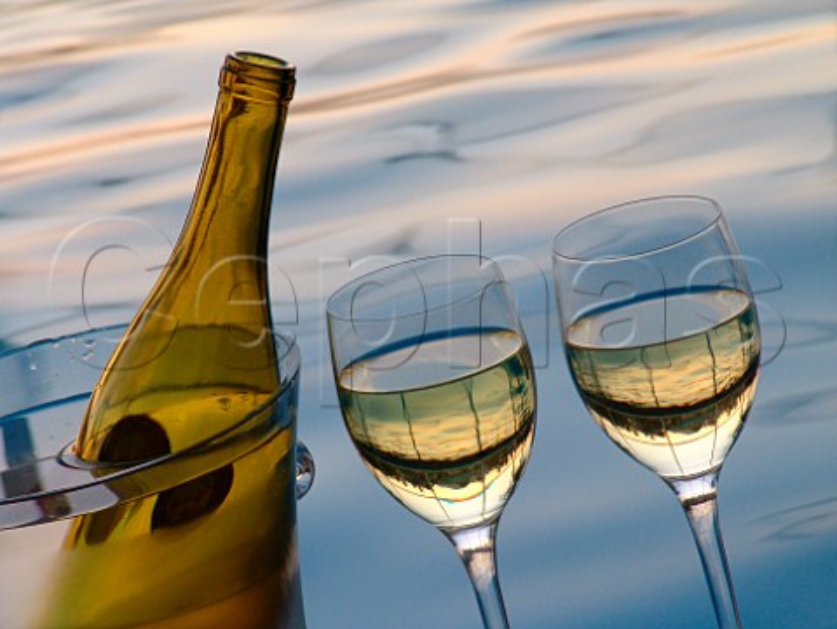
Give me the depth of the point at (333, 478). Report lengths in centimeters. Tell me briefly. Approximately 115.9 cm.
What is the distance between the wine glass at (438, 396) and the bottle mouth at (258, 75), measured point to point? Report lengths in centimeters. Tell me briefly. It's about 14.4 cm.
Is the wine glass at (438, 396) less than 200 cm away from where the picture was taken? Yes.
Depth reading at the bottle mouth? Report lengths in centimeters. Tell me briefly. Roughly 89.0 cm from the viewpoint.
